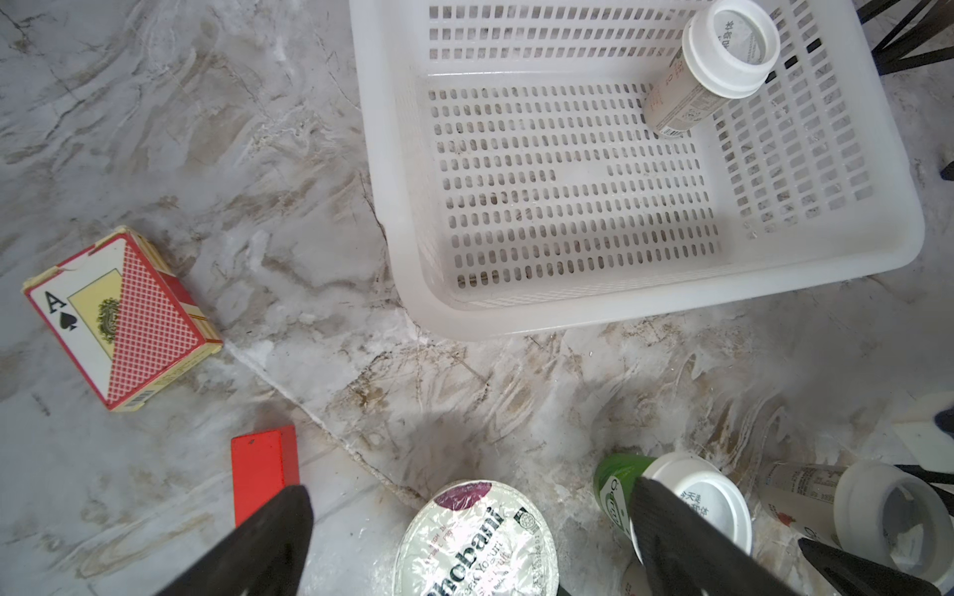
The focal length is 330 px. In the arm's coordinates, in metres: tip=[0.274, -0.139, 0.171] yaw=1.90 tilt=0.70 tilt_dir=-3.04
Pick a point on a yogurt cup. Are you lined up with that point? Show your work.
Yogurt cup: at (478, 547)
Spot straight below the gripper: (433, 428)
Error right in the image ≈ 0.022 m
Error up in the image ≈ -0.055 m
Image right, in the arm's axes = (cos(yaw), sin(yaw)) = (cos(1.90), sin(1.90)) = (-0.323, 0.946)
Image up, in the arm's axes = (-sin(yaw), cos(yaw)) = (-0.946, -0.323)
Move = error right × image right + error up × image up = 0.022 × (-0.323, 0.946) + (-0.055) × (-0.946, -0.323) = (0.045, 0.039) m
Goal = tip + move = (0.274, -0.139) + (0.045, 0.039) = (0.319, -0.100) m
Distance to move = √(0.045² + 0.039²) = 0.060 m
Lined up (within 0.02 m)? 0.060 ≥ 0.02, so no
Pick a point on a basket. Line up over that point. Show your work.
Basket: at (554, 220)
Spot straight below the gripper: (433, 428)
Error right in the image ≈ 0.097 m
Error up in the image ≈ 0.155 m
Image right, in the arm's axes = (cos(yaw), sin(yaw)) = (cos(1.90), sin(1.90)) = (-0.323, 0.946)
Image up, in the arm's axes = (-sin(yaw), cos(yaw)) = (-0.946, -0.323)
Move = error right × image right + error up × image up = 0.097 × (-0.323, 0.946) + 0.155 × (-0.946, -0.323) = (-0.178, 0.042) m
Goal = tip + move = (0.274, -0.139) + (-0.178, 0.042) = (0.096, -0.097) m
Distance to move = √((-0.178)² + 0.042²) = 0.183 m
Lined up before moving (within 0.02 m)? 0.183 ≥ 0.02, so no
